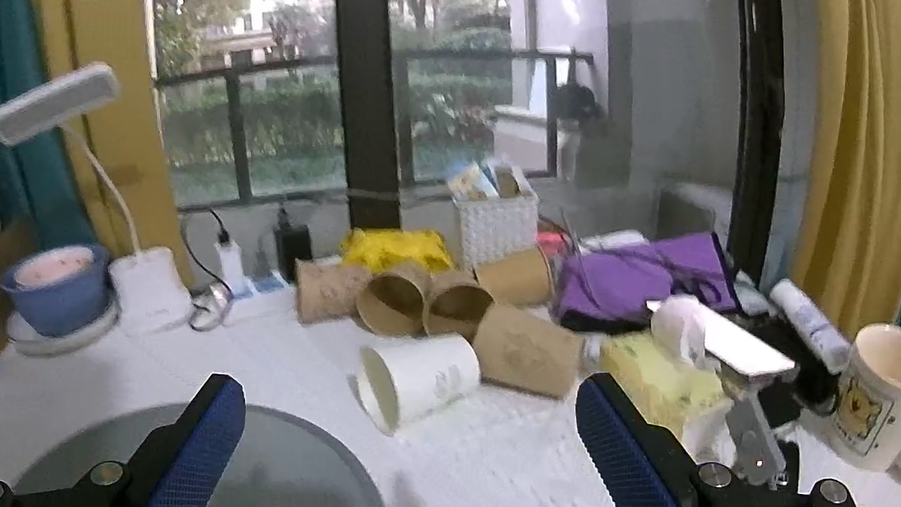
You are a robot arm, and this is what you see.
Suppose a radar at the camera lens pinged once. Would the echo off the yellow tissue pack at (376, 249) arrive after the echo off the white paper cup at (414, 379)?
Yes

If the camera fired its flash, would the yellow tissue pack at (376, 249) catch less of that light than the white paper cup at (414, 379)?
Yes

